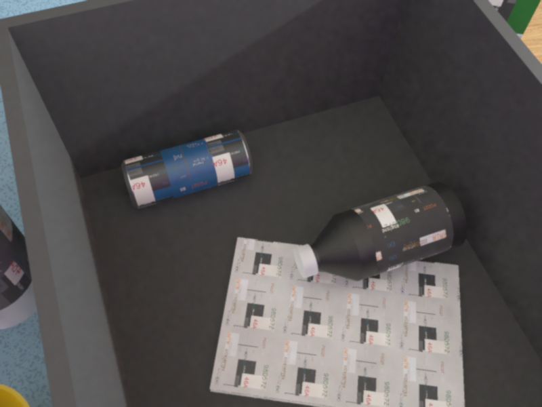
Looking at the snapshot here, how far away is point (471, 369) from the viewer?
0.535 meters

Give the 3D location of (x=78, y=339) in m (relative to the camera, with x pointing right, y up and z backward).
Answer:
(-0.123, -0.087, -0.360)

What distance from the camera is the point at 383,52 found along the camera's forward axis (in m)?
0.644

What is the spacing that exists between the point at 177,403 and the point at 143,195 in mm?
208

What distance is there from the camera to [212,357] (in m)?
0.536

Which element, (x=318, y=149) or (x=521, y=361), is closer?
(x=521, y=361)

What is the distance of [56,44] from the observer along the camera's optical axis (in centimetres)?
48.1

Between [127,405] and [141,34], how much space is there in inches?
12.75

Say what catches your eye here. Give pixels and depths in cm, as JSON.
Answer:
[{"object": "can", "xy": [187, 168], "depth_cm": 58.9}, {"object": "book", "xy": [339, 334], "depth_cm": 54.1}, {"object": "bottle", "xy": [386, 234], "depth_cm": 52.3}]

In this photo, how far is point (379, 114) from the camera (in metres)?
0.695

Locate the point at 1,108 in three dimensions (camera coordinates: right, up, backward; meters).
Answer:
(-0.331, 0.117, -0.692)

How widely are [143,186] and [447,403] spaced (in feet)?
1.178

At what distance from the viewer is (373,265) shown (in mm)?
526

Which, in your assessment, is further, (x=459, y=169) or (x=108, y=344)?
(x=459, y=169)

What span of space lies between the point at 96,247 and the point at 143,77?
0.604 feet

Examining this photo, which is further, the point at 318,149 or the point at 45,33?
the point at 318,149

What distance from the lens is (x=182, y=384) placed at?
20.56 inches

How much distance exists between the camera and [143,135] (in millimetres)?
616
